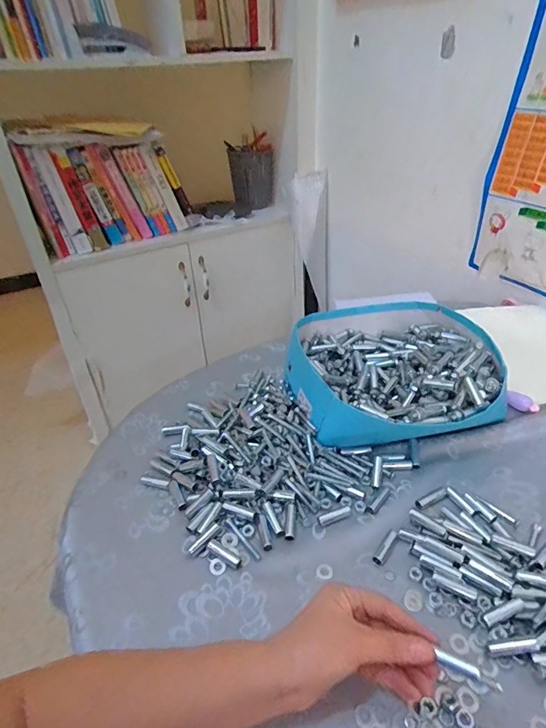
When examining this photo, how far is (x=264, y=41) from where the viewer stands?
1.172m

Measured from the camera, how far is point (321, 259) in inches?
53.08

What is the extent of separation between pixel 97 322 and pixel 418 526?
109.9cm

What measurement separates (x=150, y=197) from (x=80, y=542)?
96.3 centimetres

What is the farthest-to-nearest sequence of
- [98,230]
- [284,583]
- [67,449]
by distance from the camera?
[67,449], [98,230], [284,583]

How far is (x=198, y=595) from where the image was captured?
1.355 ft

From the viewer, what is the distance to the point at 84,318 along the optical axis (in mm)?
1250

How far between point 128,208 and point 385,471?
3.189ft

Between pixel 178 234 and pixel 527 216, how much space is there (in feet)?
2.883

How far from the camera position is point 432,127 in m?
0.918

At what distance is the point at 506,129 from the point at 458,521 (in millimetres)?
704

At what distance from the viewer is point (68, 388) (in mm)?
1636

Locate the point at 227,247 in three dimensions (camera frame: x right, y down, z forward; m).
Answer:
(-0.140, -0.357, 1.282)

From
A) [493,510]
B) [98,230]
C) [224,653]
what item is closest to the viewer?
[224,653]

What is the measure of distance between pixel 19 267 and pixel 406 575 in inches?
100.27

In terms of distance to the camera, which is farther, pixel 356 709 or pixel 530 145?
pixel 530 145

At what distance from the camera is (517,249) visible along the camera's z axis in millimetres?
812

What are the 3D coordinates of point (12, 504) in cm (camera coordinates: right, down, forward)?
(-89.3, 48.2, 143.3)

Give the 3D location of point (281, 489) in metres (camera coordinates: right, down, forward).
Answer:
(0.010, 0.147, 0.489)

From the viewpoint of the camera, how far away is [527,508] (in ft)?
1.551

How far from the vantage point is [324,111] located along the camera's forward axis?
3.833ft

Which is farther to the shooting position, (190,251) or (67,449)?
(67,449)

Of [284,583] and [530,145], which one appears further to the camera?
[530,145]
